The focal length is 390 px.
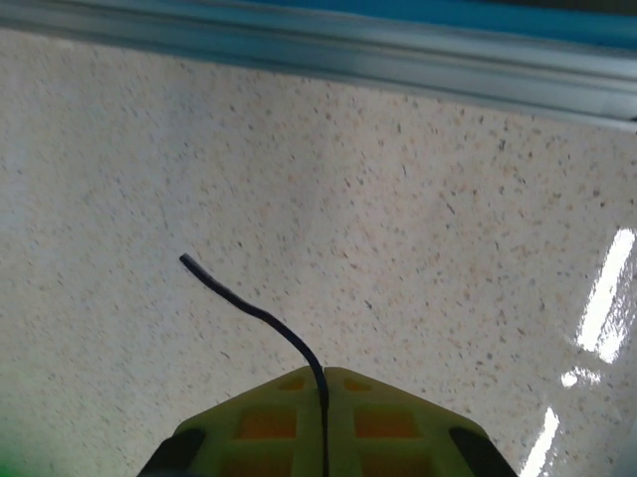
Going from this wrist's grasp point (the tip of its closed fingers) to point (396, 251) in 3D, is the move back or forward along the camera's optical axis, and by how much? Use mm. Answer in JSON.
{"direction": "forward", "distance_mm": 144}

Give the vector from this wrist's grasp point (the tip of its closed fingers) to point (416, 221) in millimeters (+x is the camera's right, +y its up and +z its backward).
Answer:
(56, 47, -138)

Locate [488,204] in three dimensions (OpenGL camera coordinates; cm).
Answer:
(9.4, 2.1, -21.6)

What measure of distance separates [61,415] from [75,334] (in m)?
0.091

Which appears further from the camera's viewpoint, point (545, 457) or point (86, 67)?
point (86, 67)

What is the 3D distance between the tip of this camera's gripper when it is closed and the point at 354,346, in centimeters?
16.7

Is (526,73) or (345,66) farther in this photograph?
(345,66)

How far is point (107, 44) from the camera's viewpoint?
28.5cm

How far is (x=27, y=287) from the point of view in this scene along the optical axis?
1.157 ft

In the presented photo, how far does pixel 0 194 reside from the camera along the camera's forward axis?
0.345 metres

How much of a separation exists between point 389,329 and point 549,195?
119 millimetres

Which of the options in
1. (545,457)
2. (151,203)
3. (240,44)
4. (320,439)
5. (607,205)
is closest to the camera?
(320,439)

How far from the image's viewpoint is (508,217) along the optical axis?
214mm

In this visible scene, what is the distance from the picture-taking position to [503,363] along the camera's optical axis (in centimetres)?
22.7

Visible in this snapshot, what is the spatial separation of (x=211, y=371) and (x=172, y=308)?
57 mm

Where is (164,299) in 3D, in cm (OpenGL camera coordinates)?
(-12.1, -4.4, -30.2)

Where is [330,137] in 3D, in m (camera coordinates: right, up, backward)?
(0.007, 0.065, -0.240)

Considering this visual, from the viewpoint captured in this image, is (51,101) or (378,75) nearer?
(378,75)

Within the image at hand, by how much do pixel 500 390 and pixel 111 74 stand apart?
1.120 feet

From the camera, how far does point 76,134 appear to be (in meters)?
0.306

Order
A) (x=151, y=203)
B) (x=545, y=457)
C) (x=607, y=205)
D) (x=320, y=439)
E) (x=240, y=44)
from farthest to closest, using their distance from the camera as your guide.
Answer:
1. (x=151, y=203)
2. (x=240, y=44)
3. (x=545, y=457)
4. (x=607, y=205)
5. (x=320, y=439)

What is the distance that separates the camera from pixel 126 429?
33.9 centimetres

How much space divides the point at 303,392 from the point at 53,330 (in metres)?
0.366

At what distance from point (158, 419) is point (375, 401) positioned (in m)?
0.314

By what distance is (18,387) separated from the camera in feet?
1.245

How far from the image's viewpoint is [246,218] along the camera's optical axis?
0.267m

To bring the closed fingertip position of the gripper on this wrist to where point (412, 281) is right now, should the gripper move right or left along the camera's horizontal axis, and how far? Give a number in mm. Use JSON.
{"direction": "right", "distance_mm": 55}
